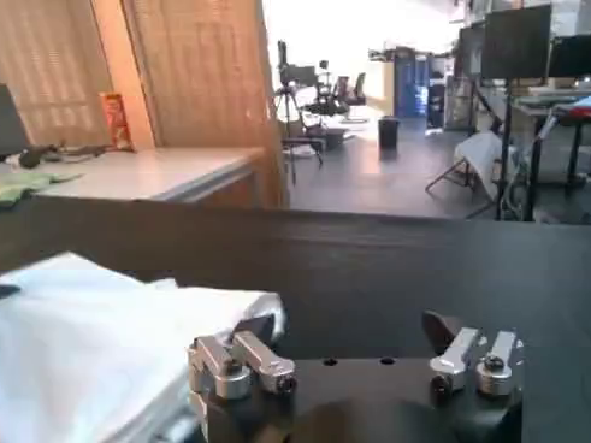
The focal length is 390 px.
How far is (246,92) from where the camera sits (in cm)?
153.1

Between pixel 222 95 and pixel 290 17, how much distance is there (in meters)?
5.26

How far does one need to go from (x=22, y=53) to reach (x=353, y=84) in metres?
5.28

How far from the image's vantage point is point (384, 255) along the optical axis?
0.51 metres

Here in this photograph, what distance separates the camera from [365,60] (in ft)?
21.06

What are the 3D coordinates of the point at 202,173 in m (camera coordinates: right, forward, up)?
(-0.242, 1.062, 0.125)

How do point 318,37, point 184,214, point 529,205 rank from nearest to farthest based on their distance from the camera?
point 184,214 < point 529,205 < point 318,37

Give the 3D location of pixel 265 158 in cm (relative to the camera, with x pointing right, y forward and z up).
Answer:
(-10.0, 136.0, 21.5)

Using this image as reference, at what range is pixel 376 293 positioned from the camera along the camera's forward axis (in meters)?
0.43

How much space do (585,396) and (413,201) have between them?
2.98 metres

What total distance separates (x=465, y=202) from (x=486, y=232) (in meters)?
2.69

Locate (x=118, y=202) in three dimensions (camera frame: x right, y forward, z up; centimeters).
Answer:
(-37.5, 87.1, 3.9)

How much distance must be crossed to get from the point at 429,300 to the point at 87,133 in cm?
207.5

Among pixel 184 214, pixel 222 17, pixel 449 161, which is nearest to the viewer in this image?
pixel 184 214

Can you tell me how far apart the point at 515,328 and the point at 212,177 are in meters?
0.88

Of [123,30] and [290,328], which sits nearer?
[290,328]

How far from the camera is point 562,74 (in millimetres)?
3345

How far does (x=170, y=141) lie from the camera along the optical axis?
167.7cm

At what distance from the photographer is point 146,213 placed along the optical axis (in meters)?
0.78

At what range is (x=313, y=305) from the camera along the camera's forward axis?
0.43 meters

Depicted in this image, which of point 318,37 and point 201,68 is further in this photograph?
point 318,37

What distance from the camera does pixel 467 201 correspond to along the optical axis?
299.6 cm

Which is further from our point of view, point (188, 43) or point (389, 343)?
point (188, 43)
